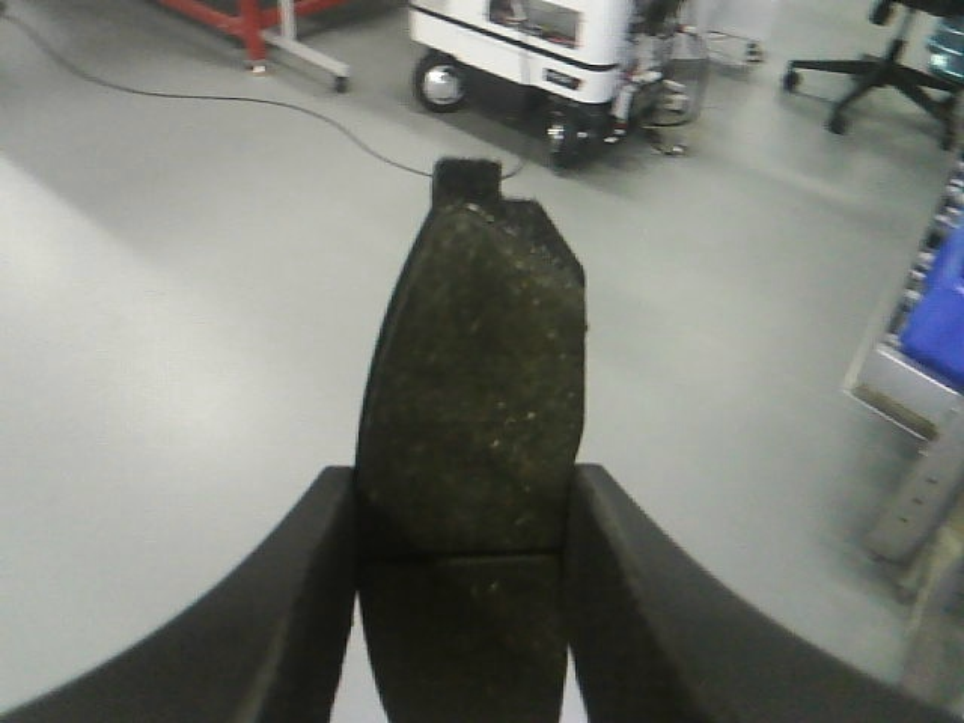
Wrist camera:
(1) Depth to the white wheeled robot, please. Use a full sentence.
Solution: The camera's distance to the white wheeled robot comes out to 203.7 cm.
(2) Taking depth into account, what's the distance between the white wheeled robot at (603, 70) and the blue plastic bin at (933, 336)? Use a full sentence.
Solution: The real-world distance between the white wheeled robot at (603, 70) and the blue plastic bin at (933, 336) is approximately 122.0 cm.
